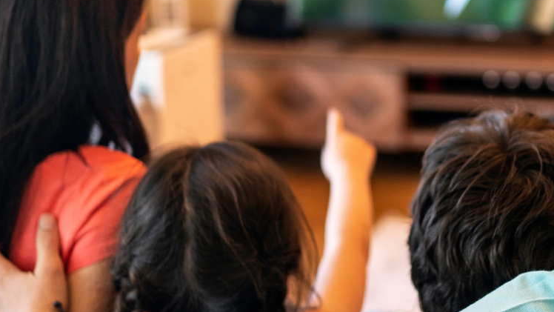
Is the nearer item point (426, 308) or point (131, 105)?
point (426, 308)

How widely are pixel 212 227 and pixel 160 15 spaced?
3.05 m

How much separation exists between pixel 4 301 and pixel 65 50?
12.6 inches

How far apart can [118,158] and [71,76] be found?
4.8 inches

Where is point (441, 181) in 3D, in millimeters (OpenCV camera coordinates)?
(179, 28, 1012)

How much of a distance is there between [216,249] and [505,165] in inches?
13.3

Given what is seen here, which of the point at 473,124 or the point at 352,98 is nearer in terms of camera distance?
the point at 473,124

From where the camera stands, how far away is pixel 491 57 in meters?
3.52

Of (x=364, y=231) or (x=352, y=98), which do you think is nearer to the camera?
(x=364, y=231)

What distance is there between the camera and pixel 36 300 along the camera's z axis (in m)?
1.15

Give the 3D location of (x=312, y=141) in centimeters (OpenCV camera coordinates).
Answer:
(15, -6, 377)

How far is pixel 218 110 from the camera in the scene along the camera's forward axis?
373 cm

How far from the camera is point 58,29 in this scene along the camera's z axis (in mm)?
1205

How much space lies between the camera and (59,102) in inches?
48.4

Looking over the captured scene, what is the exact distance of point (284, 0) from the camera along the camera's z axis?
13.4 feet

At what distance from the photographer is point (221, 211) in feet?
3.53

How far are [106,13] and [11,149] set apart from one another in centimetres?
21

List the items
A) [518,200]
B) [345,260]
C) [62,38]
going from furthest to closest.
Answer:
[345,260] → [62,38] → [518,200]

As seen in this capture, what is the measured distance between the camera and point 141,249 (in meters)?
1.09

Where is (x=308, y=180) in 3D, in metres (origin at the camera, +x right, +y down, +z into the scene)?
(0.13, 0.10, 3.74)

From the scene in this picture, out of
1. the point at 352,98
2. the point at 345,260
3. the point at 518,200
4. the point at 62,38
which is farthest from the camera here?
the point at 352,98

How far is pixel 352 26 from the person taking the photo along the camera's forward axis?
3.84m

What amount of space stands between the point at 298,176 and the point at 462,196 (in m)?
2.80
